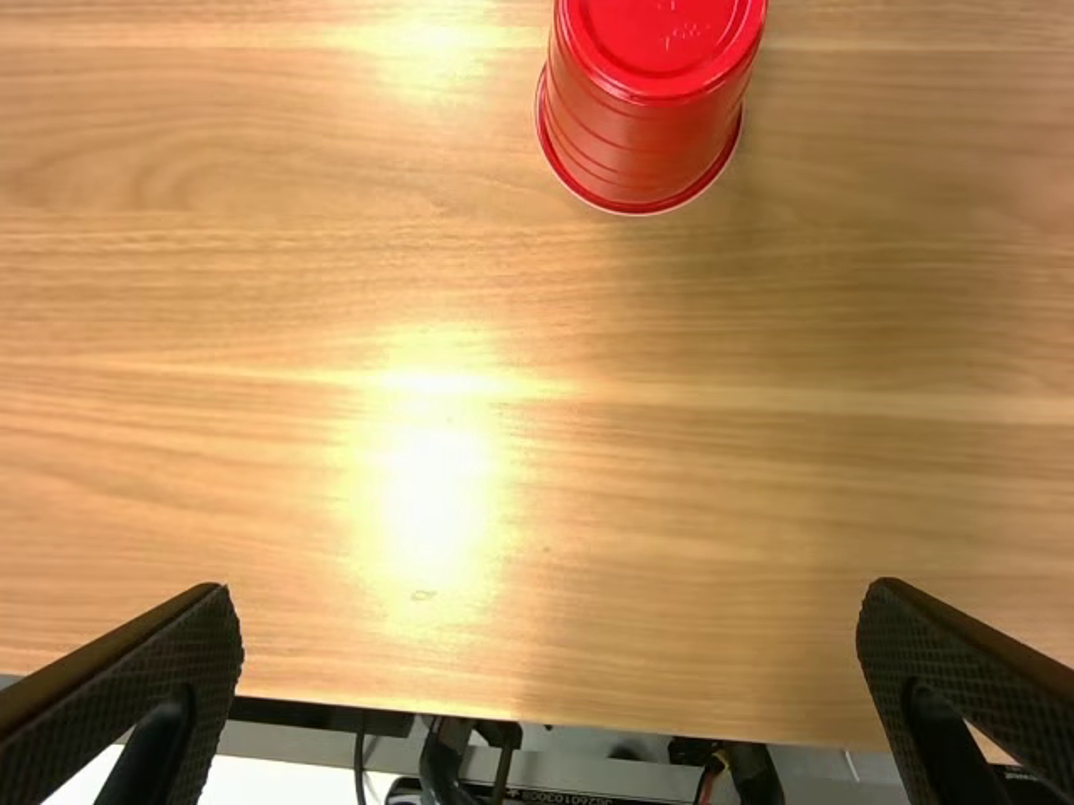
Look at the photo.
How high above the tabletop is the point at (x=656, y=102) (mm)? It's 105 mm up.
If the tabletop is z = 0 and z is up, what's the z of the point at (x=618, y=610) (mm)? It's 0 mm up.
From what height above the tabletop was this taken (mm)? The camera is at 321 mm.
